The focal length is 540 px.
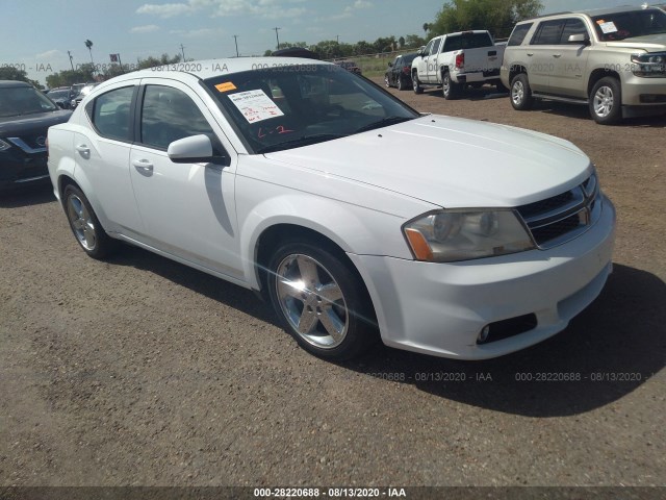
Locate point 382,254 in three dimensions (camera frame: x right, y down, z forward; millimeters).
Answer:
(237, 22, 2588)

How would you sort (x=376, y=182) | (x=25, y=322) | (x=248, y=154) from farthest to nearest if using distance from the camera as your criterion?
(x=25, y=322) → (x=248, y=154) → (x=376, y=182)

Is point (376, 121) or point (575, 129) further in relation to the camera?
point (575, 129)

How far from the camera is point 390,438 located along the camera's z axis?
99.1 inches

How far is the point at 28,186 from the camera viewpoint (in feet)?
26.5

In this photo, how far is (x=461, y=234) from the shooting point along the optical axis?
2.49 metres

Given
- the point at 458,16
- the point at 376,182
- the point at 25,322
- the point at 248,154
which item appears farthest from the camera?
the point at 458,16

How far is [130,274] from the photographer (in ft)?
15.7

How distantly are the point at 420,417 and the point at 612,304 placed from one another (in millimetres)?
1598

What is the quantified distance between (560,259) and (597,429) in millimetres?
777

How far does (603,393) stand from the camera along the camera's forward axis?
264 cm

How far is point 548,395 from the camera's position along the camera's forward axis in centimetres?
268

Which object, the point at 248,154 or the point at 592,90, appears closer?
the point at 248,154

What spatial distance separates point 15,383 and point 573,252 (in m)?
3.29

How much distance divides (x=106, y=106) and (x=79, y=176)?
25.3 inches

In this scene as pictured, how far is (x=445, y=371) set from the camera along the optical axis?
2.96 m

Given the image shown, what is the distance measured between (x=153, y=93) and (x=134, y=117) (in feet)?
0.84

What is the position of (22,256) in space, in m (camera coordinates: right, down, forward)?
(-3.22, 0.07, 5.59)

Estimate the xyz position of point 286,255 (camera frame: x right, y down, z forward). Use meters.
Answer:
(-0.26, 0.03, 3.08)

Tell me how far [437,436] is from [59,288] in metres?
3.60

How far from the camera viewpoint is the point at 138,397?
3037 millimetres

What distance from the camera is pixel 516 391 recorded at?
2738 millimetres

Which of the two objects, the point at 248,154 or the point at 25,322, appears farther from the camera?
the point at 25,322
